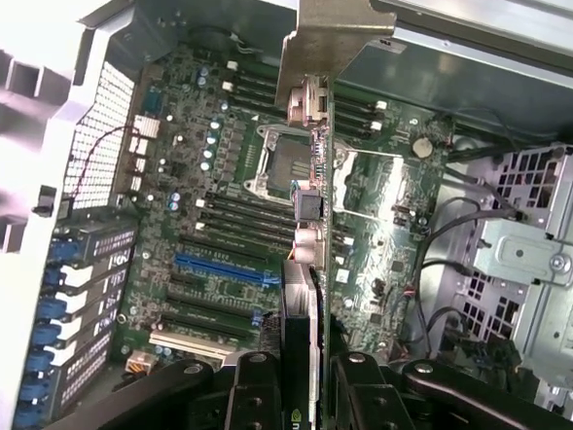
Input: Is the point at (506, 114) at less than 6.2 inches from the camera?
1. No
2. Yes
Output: 1
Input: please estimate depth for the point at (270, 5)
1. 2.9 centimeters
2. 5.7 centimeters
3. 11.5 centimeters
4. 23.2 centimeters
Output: 4
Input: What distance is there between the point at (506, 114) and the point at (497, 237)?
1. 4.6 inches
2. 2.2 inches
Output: 1
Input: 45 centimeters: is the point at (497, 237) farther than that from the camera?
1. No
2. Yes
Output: 1
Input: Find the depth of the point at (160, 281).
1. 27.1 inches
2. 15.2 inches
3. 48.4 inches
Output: 2
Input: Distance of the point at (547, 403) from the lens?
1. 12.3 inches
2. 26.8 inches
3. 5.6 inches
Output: 1
